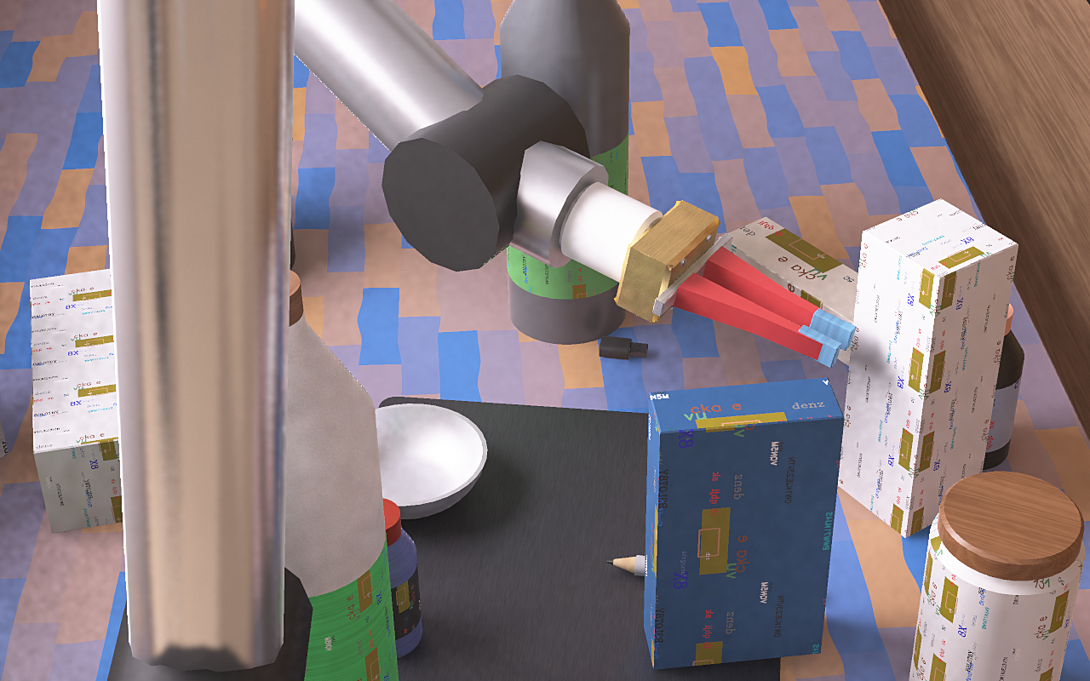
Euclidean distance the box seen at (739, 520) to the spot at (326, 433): 0.26 metres.
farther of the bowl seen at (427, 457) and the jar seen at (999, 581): The bowl.
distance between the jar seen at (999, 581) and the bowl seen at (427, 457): 0.42 metres.
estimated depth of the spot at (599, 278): 1.31 metres.
